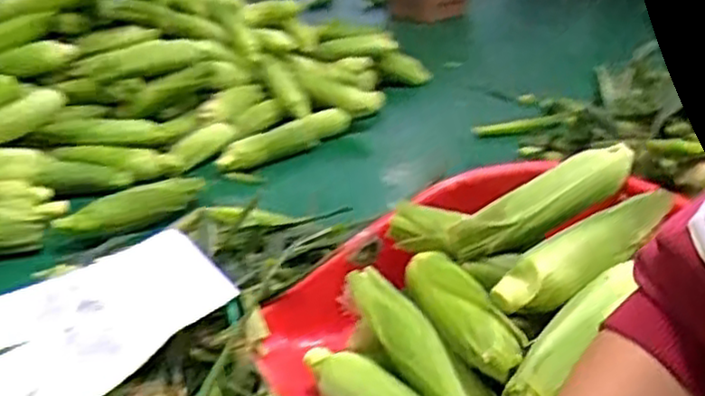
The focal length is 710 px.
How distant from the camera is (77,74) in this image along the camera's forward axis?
1.40 metres

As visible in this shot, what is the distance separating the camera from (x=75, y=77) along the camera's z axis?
1401 millimetres

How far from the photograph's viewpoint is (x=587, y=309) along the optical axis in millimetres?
615

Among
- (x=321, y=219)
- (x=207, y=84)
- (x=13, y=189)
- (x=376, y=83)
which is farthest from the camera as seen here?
(x=376, y=83)

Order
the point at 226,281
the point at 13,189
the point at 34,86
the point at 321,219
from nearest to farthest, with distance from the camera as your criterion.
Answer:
the point at 226,281, the point at 321,219, the point at 13,189, the point at 34,86

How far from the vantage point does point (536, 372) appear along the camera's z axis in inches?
22.39

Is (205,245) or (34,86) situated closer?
(205,245)

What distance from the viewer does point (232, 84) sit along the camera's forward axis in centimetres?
154.9

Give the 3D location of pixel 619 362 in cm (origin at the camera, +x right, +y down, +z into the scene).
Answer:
(13.8, 8.5, 36.7)

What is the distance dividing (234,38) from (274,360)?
1047 mm

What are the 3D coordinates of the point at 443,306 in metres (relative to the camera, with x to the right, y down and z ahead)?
(0.086, 0.103, 0.675)

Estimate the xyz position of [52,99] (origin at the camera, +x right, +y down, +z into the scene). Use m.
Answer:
(-0.566, -0.187, 1.341)

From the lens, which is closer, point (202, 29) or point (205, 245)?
point (205, 245)

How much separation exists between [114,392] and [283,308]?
7.46 inches

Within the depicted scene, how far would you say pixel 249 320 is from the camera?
0.76m

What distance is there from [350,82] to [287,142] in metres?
0.37

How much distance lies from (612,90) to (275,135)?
26.36 inches

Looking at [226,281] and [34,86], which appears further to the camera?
[34,86]

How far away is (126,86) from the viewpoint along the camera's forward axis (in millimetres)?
1417

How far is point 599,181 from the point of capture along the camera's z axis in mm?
762

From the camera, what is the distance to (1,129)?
4.167ft

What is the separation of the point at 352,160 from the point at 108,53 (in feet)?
1.78

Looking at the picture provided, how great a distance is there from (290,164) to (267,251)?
56.5cm
